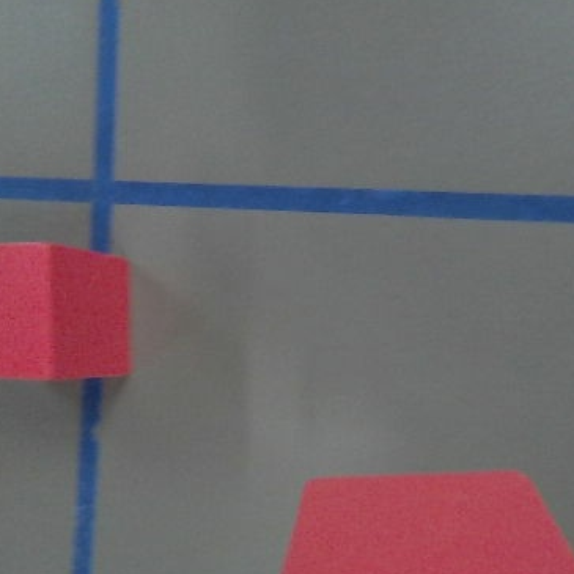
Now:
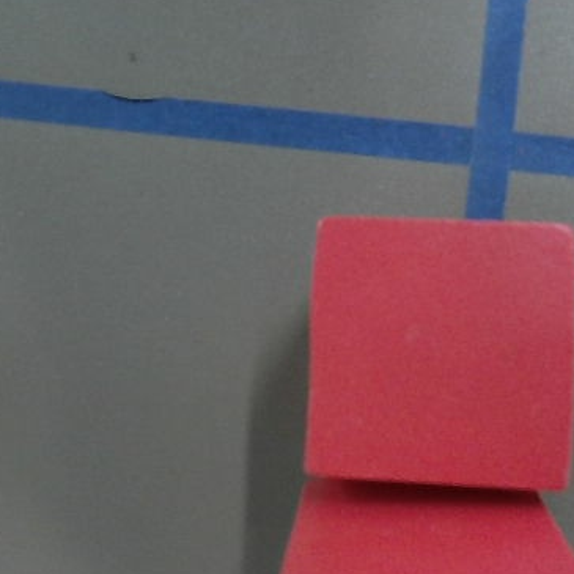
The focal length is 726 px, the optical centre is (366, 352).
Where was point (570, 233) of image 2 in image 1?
[41, 248]
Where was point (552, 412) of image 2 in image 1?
[37, 342]
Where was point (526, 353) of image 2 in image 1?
[24, 311]
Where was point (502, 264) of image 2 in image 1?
[12, 266]
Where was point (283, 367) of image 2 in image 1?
hidden
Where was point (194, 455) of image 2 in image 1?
out of view
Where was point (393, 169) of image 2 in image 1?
[52, 207]
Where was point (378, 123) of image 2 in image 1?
[43, 181]
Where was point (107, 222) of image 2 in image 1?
out of view
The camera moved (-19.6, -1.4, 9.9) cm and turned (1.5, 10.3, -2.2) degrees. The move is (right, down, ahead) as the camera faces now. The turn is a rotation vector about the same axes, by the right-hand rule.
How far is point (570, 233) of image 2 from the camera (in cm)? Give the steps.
Same point in image 1: (41, 248)
Lens distortion: small
Corrected for the turn = (41, 248) rotated by (-1.5, -10.3, 2.2) degrees = (-125, 241)
Shift in x = -125 - 570 = -695 px
Pixels from centre = -125 - 366 = -491 px
Depth = (focal length × move right - pixels from centre × move ahead) / shift = (726 × (-19.6) - (-491) × 9.9) / (-695) = (-14229.6 - (-4860.9)) / (-695) = -9368.7 / (-695) = 13.5 cm
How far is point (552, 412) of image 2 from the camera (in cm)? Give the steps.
Same point in image 1: (37, 342)
Lens distortion: small
Corrected for the turn = (37, 342) rotated by (-1.5, -10.3, 2.2) degrees = (-136, 344)
Shift in x = -136 - 552 = -688 px
Pixels from centre = -136 - 366 = -502 px
Depth = (focal length × move right - pixels from centre × move ahead) / shift = (726 × (-19.6) - (-502) × 9.9) / (-688) = (-14229.6 - (-4969.8)) / (-688) = -9259.8 / (-688) = 13.5 cm
